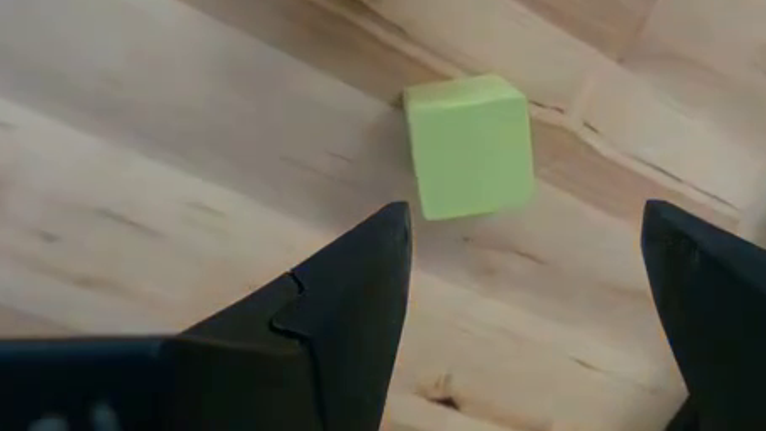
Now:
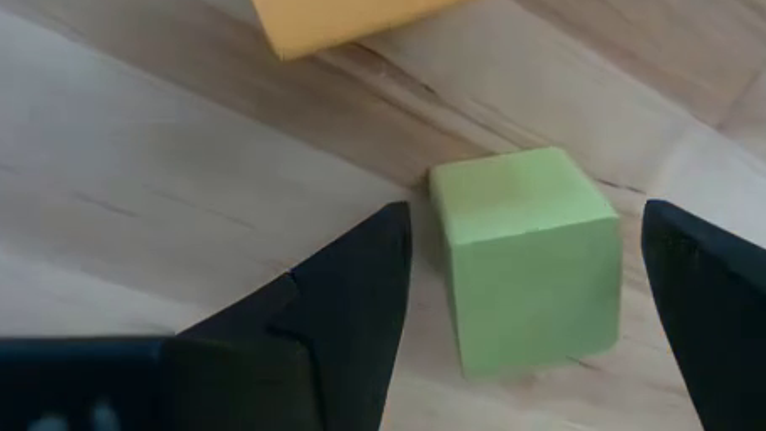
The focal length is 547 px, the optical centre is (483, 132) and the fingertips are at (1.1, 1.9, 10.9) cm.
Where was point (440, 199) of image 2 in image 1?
[408, 103]
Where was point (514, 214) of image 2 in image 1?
[456, 99]
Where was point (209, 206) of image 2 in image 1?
[249, 113]
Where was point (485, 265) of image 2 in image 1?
[435, 129]
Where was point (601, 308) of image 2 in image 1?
[518, 164]
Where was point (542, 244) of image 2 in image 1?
[473, 115]
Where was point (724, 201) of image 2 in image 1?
[633, 122]
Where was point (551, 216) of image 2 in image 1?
[480, 98]
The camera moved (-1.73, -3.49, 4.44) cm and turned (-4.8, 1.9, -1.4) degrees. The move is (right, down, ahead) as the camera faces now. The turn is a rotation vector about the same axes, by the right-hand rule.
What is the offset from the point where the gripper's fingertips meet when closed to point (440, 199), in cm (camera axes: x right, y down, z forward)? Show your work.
In image 1: (408, 103)
Lens distortion: small
Corrected for the turn = (408, 103) rotated by (4.8, -1.9, 1.4) degrees = (390, 54)
Disparity in y = 54 - 199 = -145 px
Pixels from centre = 54 - 132 = -78 px
Depth = (focal length * move down - pixels from centre * move ahead) / disparity = (547 * (-3.49) - (-78) * 4.44) / (-145) = (-1909.03 - (-346.32)) / (-145) = -1562.71 / (-145) = 10.8 cm
Right of the camera = (x - centre x) * depth / focal length = (440 - 483) * 10.8 / 547 = -0.8 cm
Down from the camera = (y - centre y) * depth / focal length = (199 - 132) * 10.8 / 547 = 1.3 cm
Offset = (right, down, depth) - fingertips = (-0.8, 1.3, 10.8) - (1.1, 1.9, 10.9) = (-1.9, -0.6, -0.1) cm
Would closing now pinch that exact spot? yes
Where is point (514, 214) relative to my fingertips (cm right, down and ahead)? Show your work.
In image 1: (456, 99)
Lens distortion: small
Corrected for the turn = (456, 99) rotated by (4.8, -1.9, 1.4) degrees = (439, 52)
Disparity in y = 52 - 214 = -162 px
Pixels from centre = 52 - 132 = -80 px
Depth = (focal length * move down - pixels from centre * move ahead) / disparity = (547 * (-3.49) - (-80) * 4.44) / (-162) = (-1909.03 - (-355.2)) / (-162) = -1553.83 / (-162) = 9.6 cm
Right of the camera = (x - centre x) * depth / focal length = (514 - 483) * 9.6 / 547 = 0.5 cm
Down from the camera = (y - centre y) * depth / focal length = (214 - 132) * 9.6 / 547 = 1.4 cm
Offset = (right, down, depth) - fingertips = (0.5, 1.4, 9.6) - (1.1, 1.9, 10.9) = (-0.6, -0.5, -1.3) cm
Would closing now pinch that exact spot? yes
